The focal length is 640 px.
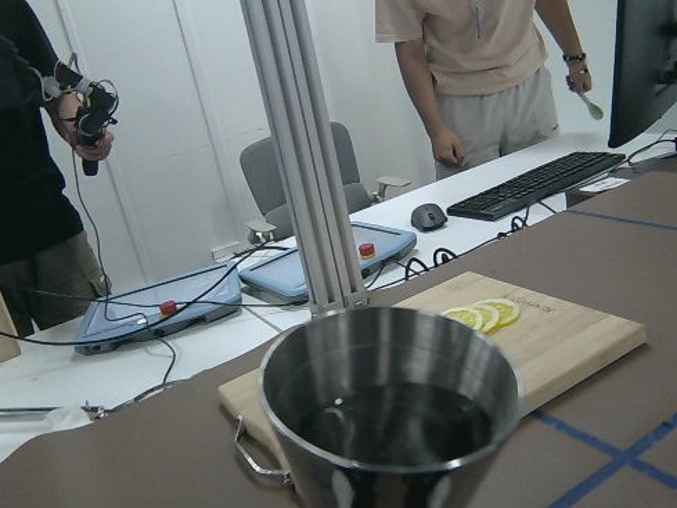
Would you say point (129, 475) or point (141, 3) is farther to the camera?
point (141, 3)

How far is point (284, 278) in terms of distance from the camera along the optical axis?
117.2 cm

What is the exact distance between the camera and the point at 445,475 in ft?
0.56

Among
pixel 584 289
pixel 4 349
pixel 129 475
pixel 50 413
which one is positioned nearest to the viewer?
pixel 129 475

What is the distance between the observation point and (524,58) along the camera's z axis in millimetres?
1789

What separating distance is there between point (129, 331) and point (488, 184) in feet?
2.99

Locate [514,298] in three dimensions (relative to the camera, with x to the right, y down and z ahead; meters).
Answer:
(0.184, 0.046, 0.678)

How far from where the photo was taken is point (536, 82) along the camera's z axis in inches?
72.74

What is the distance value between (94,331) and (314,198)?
1.988 feet

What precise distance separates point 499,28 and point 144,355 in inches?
49.54

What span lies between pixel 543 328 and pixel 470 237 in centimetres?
65.0

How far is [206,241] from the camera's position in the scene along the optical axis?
8.884 ft

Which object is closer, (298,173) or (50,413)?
(298,173)

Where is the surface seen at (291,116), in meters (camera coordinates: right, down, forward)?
(-0.050, -0.146, 0.684)

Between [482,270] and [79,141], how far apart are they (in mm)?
910

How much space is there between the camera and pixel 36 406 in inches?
37.87

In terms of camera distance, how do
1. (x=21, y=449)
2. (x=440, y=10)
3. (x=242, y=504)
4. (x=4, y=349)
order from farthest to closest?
(x=440, y=10) > (x=4, y=349) > (x=21, y=449) > (x=242, y=504)

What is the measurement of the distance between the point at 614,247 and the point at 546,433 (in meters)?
0.38

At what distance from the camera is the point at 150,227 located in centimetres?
258.1

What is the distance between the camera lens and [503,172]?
64.79 inches

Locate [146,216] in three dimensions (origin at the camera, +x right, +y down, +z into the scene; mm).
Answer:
(-769, -150, 2565)

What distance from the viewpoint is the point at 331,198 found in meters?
0.72

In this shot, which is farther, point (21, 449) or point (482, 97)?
point (482, 97)
